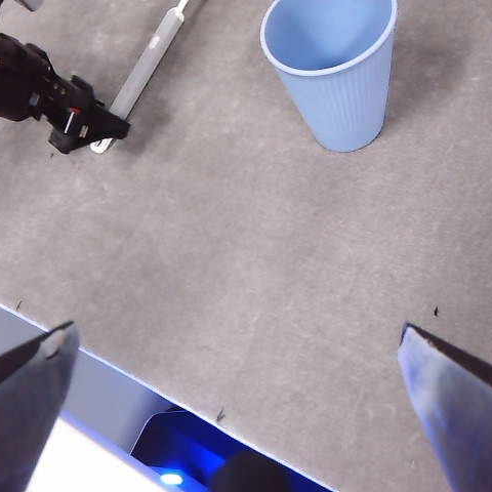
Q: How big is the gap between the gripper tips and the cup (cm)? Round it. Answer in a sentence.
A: It's 28 cm.
